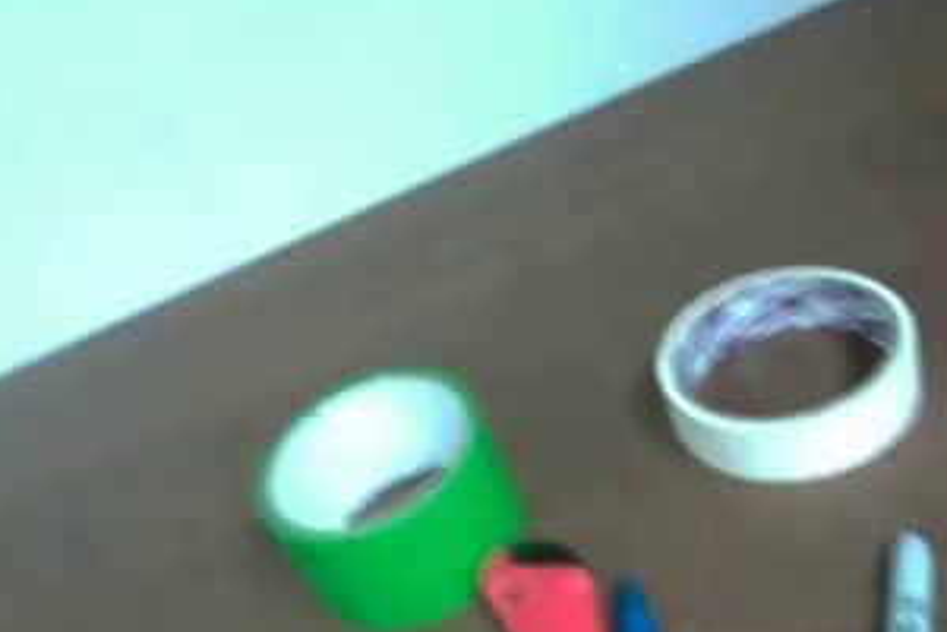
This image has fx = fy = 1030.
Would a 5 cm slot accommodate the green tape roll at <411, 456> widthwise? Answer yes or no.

no

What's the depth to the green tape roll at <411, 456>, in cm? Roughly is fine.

about 42 cm

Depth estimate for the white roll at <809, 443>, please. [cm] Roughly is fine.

about 35 cm

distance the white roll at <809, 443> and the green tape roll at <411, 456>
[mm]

about 156 mm

